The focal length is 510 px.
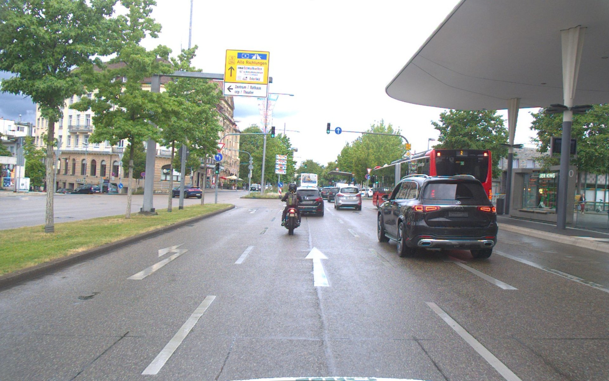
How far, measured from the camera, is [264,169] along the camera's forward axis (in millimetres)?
62409

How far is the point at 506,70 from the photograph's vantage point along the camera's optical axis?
25.2 metres

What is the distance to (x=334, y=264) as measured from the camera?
34.2 feet

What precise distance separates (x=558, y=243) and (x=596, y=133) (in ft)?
119

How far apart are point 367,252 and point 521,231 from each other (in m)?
8.60

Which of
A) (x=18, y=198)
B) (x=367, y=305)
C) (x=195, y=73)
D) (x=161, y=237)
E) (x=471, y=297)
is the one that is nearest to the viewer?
(x=367, y=305)

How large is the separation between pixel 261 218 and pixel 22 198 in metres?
28.8

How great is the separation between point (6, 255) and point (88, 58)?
635 centimetres

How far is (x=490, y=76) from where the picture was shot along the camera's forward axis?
26736 mm

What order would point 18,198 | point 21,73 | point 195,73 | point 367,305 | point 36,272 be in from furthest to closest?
point 18,198, point 195,73, point 21,73, point 36,272, point 367,305

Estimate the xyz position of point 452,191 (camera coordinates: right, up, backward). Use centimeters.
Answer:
(293, -8, -1052)

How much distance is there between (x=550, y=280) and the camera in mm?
8944

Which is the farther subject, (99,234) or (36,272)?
(99,234)

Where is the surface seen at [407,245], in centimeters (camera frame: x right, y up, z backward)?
(215, -120, -1119)

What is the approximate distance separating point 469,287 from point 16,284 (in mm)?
6880

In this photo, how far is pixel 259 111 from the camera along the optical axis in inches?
2436

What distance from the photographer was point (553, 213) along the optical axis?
23.9 metres

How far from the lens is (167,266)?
31.3 feet

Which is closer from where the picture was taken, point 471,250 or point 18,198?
point 471,250

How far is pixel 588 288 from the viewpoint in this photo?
8221 millimetres

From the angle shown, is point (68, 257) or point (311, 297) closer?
point (311, 297)

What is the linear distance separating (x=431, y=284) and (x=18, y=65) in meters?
11.7

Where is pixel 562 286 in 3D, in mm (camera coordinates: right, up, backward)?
(4159, -1557, -8427)
